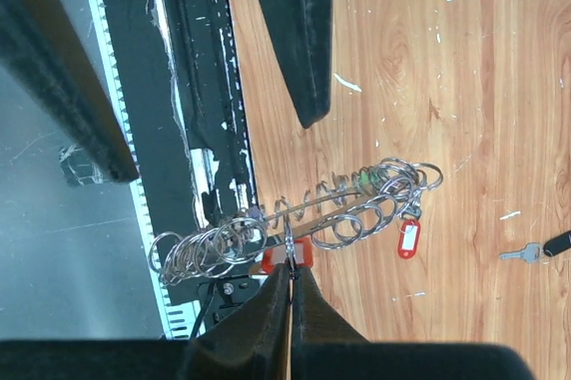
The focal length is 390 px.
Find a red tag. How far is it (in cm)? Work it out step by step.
Position in the image: (410, 228)
Opposite edges: (405, 258), (412, 219)
Span in the image = √((412 − 405)² + (258 − 219)²) = 40 px
Actual span ≈ 4.8 cm
Depth = focal length × actual span / span in the image = 390 × 4.8 / 40 = 46.8 cm
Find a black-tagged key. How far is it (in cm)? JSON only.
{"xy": [566, 240], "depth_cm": 47.4}
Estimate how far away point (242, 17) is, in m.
0.38
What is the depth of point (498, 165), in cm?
44.6
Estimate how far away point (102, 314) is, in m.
0.45
